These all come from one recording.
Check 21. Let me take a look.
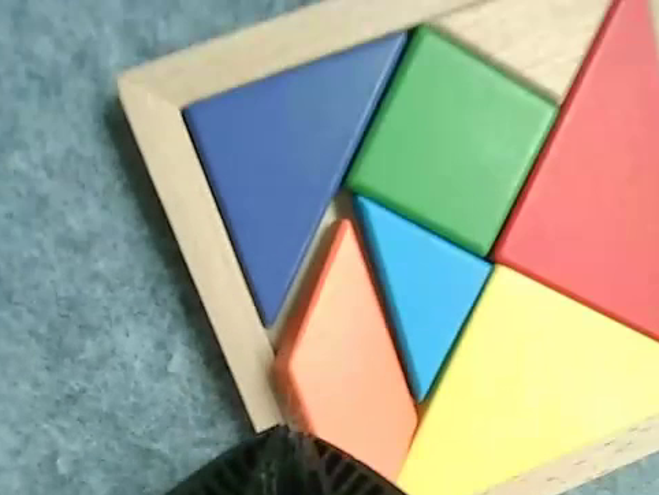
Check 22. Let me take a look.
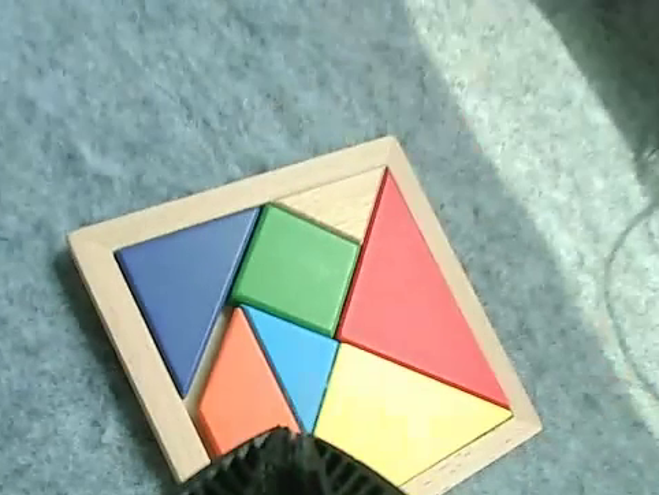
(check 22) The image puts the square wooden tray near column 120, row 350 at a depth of 17.5 cm.
